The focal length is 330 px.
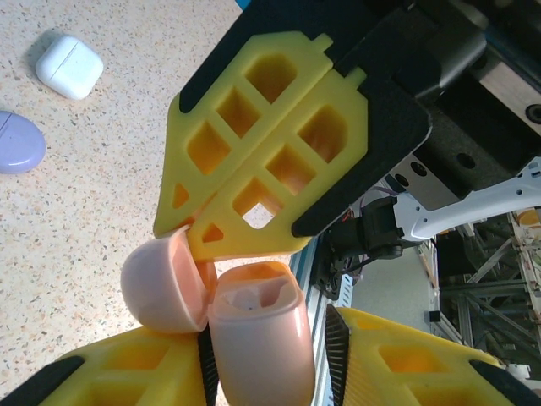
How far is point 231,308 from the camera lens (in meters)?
0.07

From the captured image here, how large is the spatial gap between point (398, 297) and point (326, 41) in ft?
2.51

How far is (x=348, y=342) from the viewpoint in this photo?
7.4cm

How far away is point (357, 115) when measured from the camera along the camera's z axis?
0.238ft

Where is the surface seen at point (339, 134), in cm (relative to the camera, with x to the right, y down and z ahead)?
(1.6, -1.6, 7.7)

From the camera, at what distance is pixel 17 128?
9.84 inches

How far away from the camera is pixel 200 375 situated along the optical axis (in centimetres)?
7.1

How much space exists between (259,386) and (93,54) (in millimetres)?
351

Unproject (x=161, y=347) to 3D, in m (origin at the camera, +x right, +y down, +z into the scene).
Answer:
(-0.023, 0.030, 0.068)

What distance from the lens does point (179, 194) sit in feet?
0.28

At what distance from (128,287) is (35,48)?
33.2 cm

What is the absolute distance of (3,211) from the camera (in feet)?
0.81

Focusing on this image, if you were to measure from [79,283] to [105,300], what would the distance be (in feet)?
0.09

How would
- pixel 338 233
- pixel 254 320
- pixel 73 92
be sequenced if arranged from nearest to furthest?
1. pixel 254 320
2. pixel 73 92
3. pixel 338 233

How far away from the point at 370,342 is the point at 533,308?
3.61 m

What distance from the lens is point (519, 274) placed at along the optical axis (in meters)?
3.25

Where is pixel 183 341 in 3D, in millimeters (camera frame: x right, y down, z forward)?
(-19, 30, 70)

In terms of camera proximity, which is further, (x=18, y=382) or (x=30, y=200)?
(x=30, y=200)

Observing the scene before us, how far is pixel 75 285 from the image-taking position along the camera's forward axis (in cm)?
27.1

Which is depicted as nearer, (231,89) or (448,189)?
(231,89)

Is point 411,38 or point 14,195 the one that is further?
point 14,195

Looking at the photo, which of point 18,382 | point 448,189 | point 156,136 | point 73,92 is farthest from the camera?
point 156,136

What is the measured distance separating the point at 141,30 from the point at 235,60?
1.267 feet
